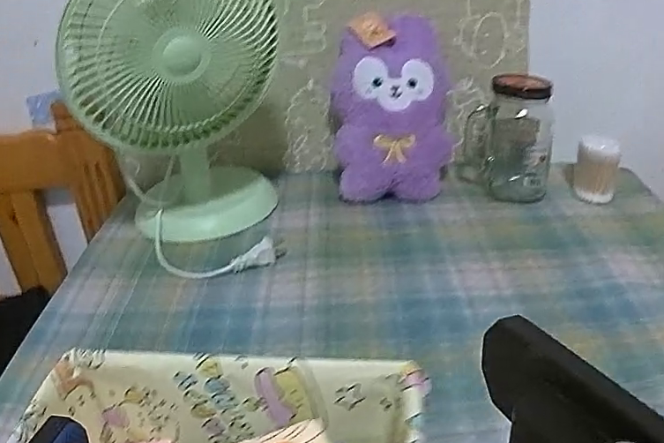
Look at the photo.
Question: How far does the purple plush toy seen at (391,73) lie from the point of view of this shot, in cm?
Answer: 57.9 centimetres.

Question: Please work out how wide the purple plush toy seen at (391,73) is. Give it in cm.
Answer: 12.8 centimetres.

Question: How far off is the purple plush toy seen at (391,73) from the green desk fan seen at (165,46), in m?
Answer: 0.263 metres.

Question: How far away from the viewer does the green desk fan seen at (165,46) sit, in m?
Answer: 0.431 metres.

